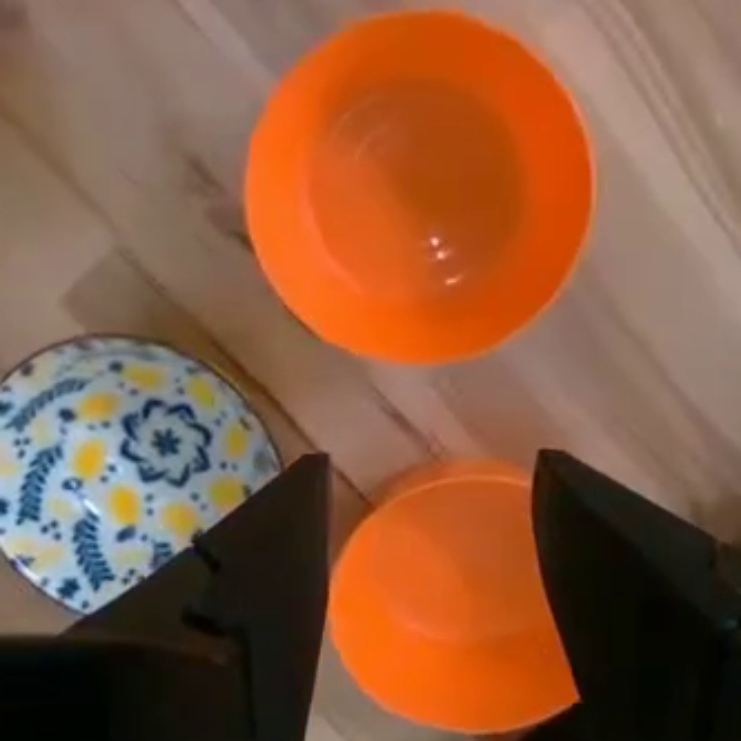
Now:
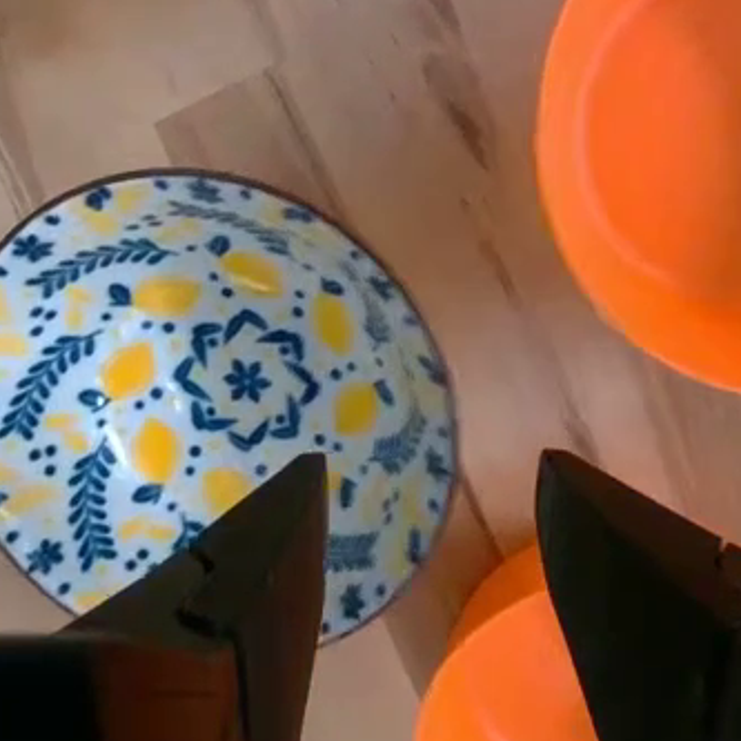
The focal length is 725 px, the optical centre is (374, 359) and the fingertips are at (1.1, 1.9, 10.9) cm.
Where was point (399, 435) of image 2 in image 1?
[262, 449]
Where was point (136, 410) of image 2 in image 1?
[103, 482]
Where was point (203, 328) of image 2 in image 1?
[127, 418]
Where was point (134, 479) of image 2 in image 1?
[114, 527]
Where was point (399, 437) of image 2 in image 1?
[262, 450]
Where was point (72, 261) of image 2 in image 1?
[28, 406]
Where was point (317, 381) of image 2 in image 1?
[208, 429]
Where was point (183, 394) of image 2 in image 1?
[130, 463]
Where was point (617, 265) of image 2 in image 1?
[362, 302]
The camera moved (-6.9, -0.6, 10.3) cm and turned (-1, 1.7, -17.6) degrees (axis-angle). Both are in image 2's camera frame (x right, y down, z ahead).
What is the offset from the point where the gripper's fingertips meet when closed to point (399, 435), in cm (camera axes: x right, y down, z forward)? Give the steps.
Match in image 1: (262, 449)
Lens distortion: small
With the camera's turn undone = (262, 449) rotated by (1, -1.7, 17.6) degrees = (220, 395)
Parallax in x = 220 − 399 = -179 px
Pixels from centre = 220 − 374 = -154 px
Depth = (focal length × move right − pixels from centre × move ahead) / parallax = (725 × (-6.9) − (-154) × 10.3) / (-179) = (-5002.5 − (-1586.2)) / (-179) = -3416.3 / (-179) = 19.1 cm
Right of the camera = (x − centre x) × depth / focal length = (399 − 374) × 19.1 / 725 = 0.7 cm
Down from the camera = (y − centre y) × depth / focal length = (435 − 359) × 19.1 / 725 = 2.0 cm
From the fingertips = (right, down, depth) − fingertips = (0.7, 2.0, 19.1) − (1.1, 1.9, 10.9) = (-0.4, 0.1, 8.2) cm
Would closing now pinch that exact spot? no
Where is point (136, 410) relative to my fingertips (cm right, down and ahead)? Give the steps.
Match in image 1: (103, 482)
Lens distortion: small
With the camera's turn undone = (103, 482) rotated by (1, -1.7, 17.6) degrees = (56, 379)
Parallax in x = 56 − 136 = -80 px
Pixels from centre = 56 − 374 = -318 px
Depth = (focal length × move right − pixels from centre × move ahead) / parallax = (725 × (-6.9) − (-318) × 10.3) / (-80) = (-5002.5 − (-3275.4)) / (-80) = -1727.1 / (-80) = 21.6 cm
Right of the camera = (x − centre x) × depth / focal length = (136 − 374) × 21.6 / 725 = -7.1 cm
Down from the camera = (y − centre y) × depth / focal length = (410 − 359) × 21.6 / 725 = 1.5 cm
From the fingertips = (right, down, depth) − fingertips = (-7.1, 1.5, 21.6) − (1.1, 1.9, 10.9) = (-8.2, -0.4, 10.7) cm
Would closing now pinch that exact spot? no
